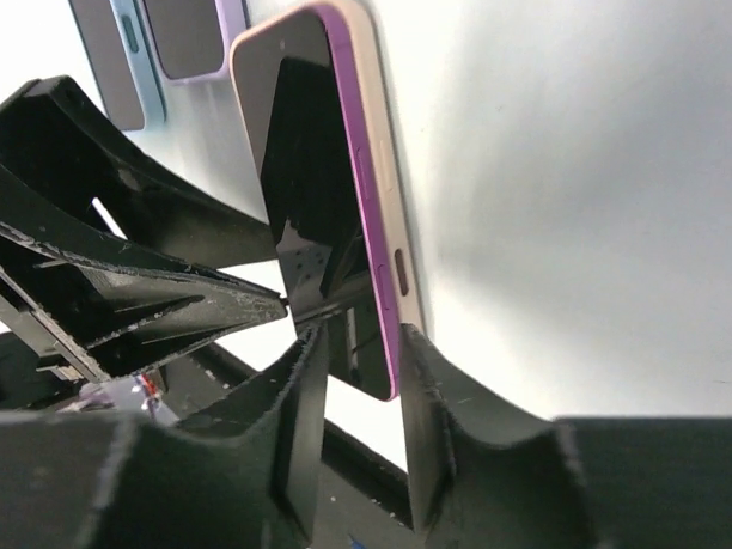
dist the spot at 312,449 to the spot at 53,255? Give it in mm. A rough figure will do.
115

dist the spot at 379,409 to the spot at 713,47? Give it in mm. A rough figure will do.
193

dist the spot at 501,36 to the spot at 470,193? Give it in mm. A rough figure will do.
45

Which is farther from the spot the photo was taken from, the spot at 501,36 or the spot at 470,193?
spot at 470,193

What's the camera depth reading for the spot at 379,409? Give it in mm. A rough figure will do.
236

